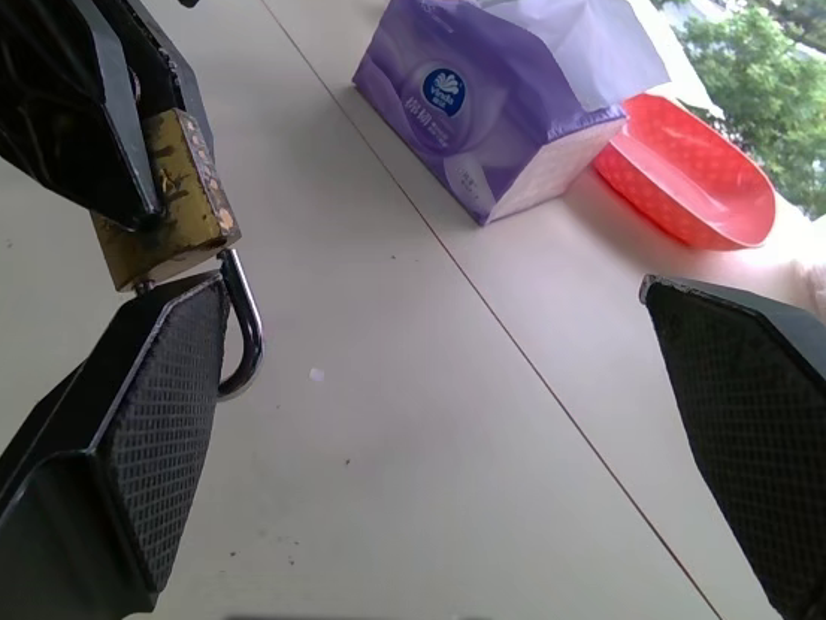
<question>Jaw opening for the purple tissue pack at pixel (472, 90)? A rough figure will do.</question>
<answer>91 mm</answer>
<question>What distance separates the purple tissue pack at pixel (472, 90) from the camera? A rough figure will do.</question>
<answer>319 mm</answer>
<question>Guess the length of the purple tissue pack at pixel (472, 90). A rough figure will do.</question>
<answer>156 mm</answer>
